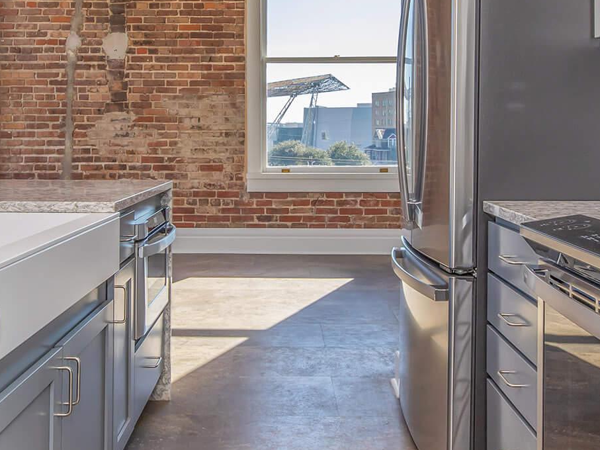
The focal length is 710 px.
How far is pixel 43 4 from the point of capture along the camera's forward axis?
5.69 metres

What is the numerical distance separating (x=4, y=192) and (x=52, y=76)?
376 centimetres

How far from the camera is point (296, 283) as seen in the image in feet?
16.1

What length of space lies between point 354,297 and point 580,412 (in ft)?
10.5

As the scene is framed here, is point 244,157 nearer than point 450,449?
No

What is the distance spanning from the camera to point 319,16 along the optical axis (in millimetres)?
5775

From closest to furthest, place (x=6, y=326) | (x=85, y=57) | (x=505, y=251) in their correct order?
(x=6, y=326) < (x=505, y=251) < (x=85, y=57)

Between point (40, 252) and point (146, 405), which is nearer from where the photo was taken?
point (40, 252)

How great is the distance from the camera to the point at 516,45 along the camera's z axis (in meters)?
1.99

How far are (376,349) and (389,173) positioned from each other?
8.38 ft

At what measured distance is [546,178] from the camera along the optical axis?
2034 millimetres

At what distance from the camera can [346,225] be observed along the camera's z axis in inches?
234

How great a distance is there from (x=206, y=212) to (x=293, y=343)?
252 cm

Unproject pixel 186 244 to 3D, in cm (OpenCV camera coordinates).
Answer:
(-94, 13, 594)

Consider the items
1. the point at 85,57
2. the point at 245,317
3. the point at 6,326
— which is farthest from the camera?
the point at 85,57

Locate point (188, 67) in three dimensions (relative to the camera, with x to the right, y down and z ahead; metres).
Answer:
(-0.92, -1.32, 5.76)

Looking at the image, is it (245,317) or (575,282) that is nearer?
(575,282)

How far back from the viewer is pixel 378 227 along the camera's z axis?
19.4 ft

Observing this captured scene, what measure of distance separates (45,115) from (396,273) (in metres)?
4.32

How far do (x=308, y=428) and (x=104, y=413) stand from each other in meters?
0.87

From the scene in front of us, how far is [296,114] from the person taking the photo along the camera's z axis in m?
5.90

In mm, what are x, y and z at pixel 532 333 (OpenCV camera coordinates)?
(538, 240, 1679)

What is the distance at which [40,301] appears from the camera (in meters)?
1.45
